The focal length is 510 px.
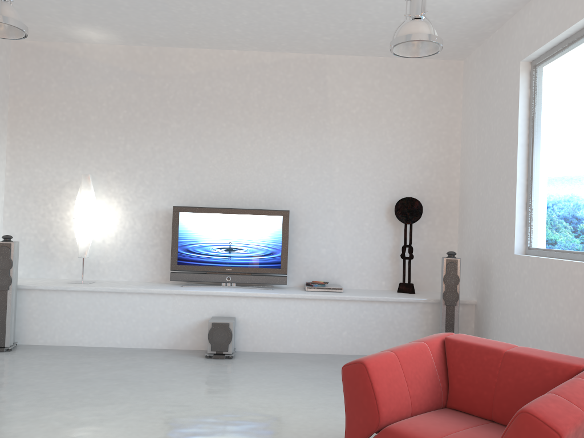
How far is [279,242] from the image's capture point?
5.90m

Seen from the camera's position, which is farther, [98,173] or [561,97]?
[98,173]

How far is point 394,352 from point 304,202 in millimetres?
3461

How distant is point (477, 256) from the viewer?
18.2ft

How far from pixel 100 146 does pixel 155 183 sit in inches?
31.5

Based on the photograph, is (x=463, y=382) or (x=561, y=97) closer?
(x=463, y=382)

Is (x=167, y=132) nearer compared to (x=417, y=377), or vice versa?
(x=417, y=377)

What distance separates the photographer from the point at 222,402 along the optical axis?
390 cm

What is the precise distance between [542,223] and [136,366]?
394cm

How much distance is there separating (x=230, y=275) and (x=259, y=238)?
1.79 ft

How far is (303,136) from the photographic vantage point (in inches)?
243

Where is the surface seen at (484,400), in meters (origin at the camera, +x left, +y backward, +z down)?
(-1.06, -2.79, 1.00)

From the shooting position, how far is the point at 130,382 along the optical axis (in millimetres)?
4298

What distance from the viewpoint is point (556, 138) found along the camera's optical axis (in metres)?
4.29

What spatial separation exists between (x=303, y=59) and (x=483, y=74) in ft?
6.87

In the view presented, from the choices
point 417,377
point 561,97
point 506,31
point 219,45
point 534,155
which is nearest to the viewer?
point 417,377

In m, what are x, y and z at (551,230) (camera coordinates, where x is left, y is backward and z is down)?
(-2.21, -4.32, 0.09)

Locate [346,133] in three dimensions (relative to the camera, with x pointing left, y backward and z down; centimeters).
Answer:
(-67, -618, -105)

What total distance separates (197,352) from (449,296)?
2.72 metres

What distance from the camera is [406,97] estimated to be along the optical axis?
6.21m

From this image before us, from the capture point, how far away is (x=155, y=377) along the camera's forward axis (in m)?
4.47

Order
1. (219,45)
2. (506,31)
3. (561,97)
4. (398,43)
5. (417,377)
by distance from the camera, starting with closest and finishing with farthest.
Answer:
1. (417,377)
2. (398,43)
3. (561,97)
4. (506,31)
5. (219,45)

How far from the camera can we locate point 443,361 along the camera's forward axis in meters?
3.06
